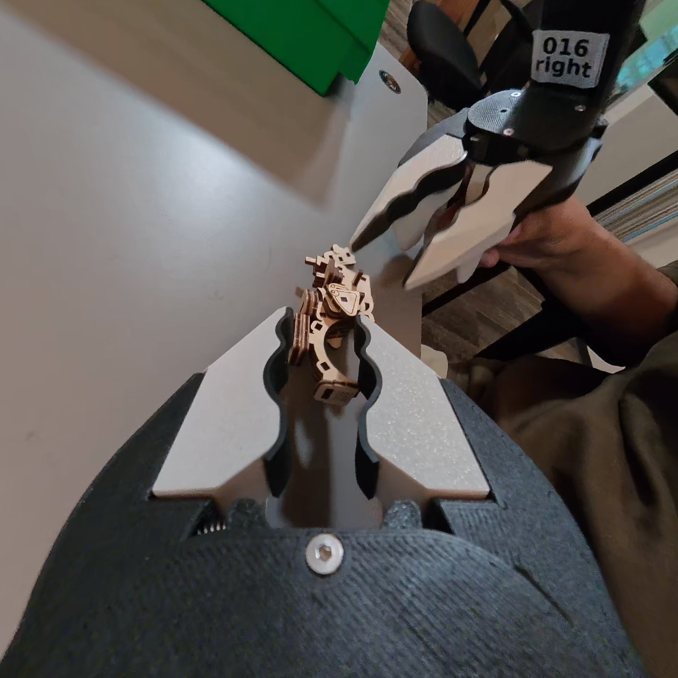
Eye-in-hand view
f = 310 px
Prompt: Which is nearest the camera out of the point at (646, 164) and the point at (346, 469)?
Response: the point at (346, 469)

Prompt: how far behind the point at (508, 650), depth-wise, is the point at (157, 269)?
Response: 103 millimetres

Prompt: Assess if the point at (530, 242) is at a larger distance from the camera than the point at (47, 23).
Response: yes

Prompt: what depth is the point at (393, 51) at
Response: 2476 millimetres

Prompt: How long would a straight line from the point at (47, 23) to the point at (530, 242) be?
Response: 329 millimetres

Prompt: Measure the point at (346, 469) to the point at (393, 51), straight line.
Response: 3306 millimetres

